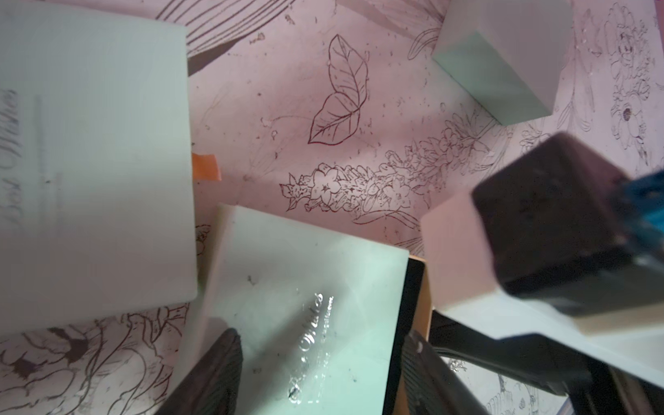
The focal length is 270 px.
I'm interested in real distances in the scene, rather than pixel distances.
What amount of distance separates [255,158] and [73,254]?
0.262 ft

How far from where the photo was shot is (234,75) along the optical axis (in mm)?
135

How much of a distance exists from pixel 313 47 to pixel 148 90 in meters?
0.096

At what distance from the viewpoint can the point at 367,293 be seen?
5.28 inches

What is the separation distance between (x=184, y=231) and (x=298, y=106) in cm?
8.8

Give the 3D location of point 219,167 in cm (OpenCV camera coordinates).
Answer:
(-5.6, -1.9, 13.3)

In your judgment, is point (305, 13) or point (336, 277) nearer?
point (336, 277)

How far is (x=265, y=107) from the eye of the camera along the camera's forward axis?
0.467 feet

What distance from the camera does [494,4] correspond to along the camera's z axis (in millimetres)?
171

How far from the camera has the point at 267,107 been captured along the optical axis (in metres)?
0.142

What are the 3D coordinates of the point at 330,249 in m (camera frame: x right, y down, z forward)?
(-0.001, 0.017, 0.124)

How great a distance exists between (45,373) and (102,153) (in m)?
0.089

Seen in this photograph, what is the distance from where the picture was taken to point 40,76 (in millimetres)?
76

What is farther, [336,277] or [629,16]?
[629,16]

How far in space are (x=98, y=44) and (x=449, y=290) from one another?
0.417ft

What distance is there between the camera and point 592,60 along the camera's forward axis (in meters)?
0.308

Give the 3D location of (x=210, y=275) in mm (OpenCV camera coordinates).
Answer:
(-44, 23, 99)

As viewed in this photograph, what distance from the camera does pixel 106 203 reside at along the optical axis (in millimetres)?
85

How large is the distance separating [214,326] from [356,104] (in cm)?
13.4

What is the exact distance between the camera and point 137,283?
90 mm

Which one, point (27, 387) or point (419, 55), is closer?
point (27, 387)

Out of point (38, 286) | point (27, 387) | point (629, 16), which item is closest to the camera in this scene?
point (38, 286)

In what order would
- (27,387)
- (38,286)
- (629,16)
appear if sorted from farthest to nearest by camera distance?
(629,16) → (27,387) → (38,286)
